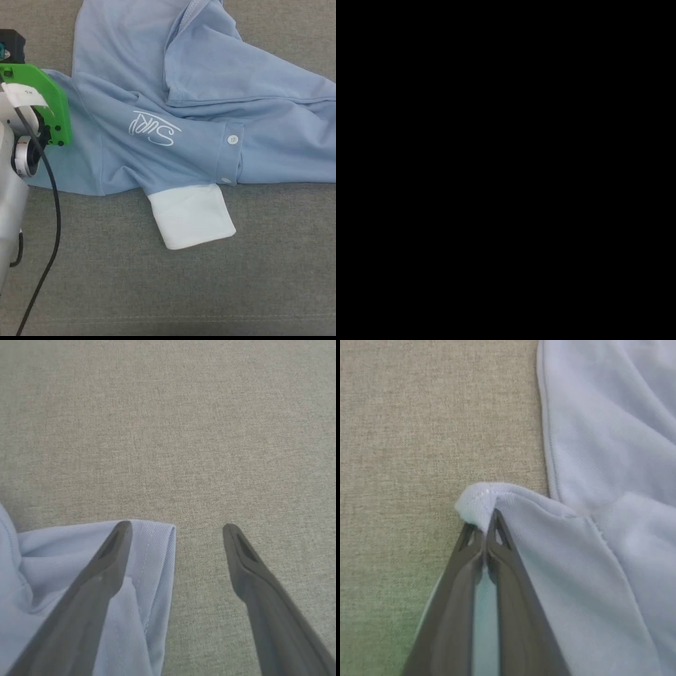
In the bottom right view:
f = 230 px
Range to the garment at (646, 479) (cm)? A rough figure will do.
12cm from the camera.
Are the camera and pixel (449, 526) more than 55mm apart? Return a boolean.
True
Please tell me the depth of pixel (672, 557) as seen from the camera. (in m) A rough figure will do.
0.11m or so.
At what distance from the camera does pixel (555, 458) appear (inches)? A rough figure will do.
Roughly 5in from the viewpoint.
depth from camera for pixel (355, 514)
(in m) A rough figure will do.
Roughly 0.10m from the viewpoint.
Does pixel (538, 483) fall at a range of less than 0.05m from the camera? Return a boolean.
False
